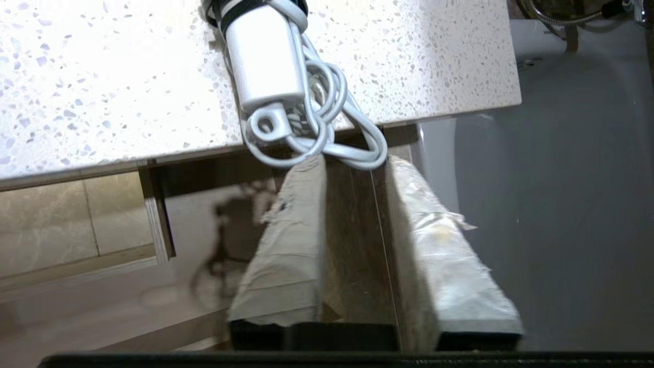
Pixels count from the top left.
The z-distance from the camera to the surface at 40,207 is 82.9 cm.
The surface at 346,256 and the surface at 246,59 are 69.3 cm apart.
Between the surface at 453,54 and the surface at 70,253, the more distant from the lens is the surface at 70,253.
The actual distance between the surface at 40,207 and the surface at 453,54 is close to 102.2 cm.
The photo places the surface at 346,256 at a depth of 80.6 cm.
The distance from the camera to the surface at 75,333 is 64.7 cm.
From the viewpoint of this photo, the surface at 246,59 is 15.9 cm away.
